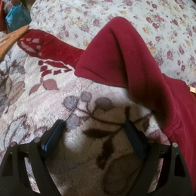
how far between the fluffy cream blanket near (34,93) and point (105,143)
164 mm

Could you work out the distance between point (115,133) and point (100,153)?
32 mm

Which sits in front relative to the camera, the fluffy cream blanket near (34,93) or point (168,62)?
the fluffy cream blanket near (34,93)

Determine whether point (83,65) is located at a distance greater than 60 mm from the camera. Return a boolean.
true

Need to know if point (52,131) is further from the camera than point (115,133). Return a boolean.
false

Estimate depth: point (100,153).
88 mm

What distance separates point (80,158) from the camera?
83 mm

What's the distance to point (105,143) from the camera position?
97 mm

